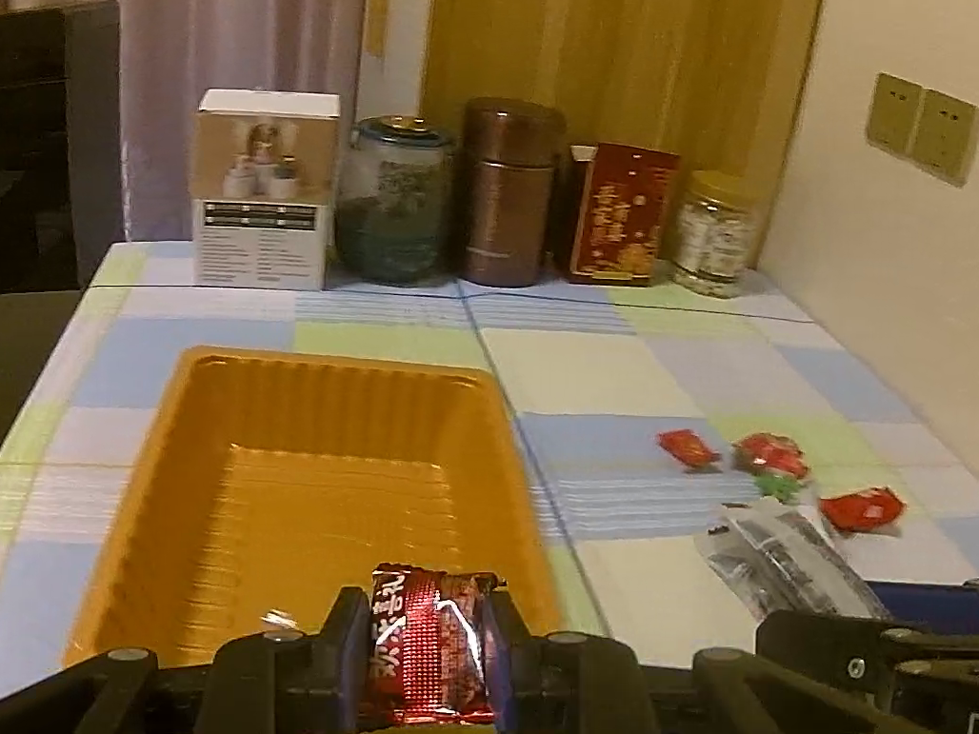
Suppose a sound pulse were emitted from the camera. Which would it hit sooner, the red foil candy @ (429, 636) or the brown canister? the red foil candy
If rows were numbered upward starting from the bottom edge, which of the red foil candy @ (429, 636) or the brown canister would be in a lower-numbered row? the red foil candy
